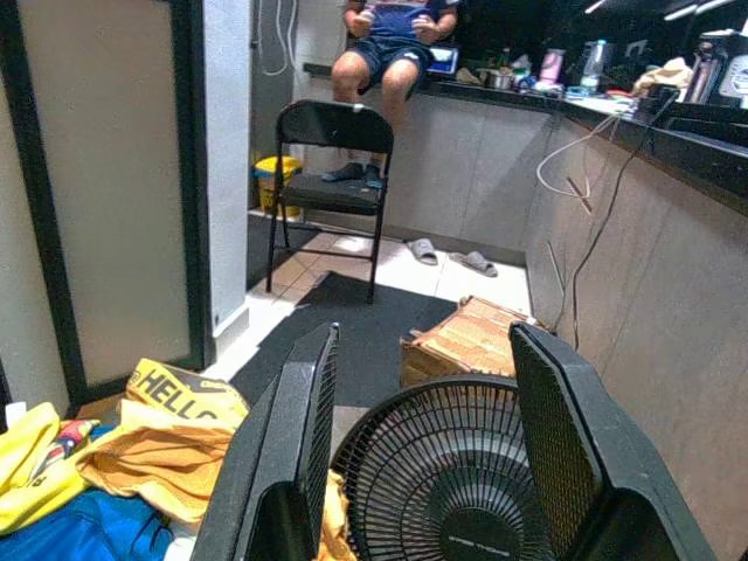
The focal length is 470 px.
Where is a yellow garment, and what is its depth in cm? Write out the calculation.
Pixel: (161, 456)
Opposite edges: (139, 493), (167, 413)
Apparent span = sqrt((167 - 139)**2 + (493 - 413)**2) = 85 px
Physical span ~ 6.5 cm
Distance = focal length * physical span / apparent span = 470 * 6.5 / 85 = 35.9 cm
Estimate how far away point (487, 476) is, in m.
0.468
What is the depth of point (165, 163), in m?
1.031
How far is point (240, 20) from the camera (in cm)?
112.2
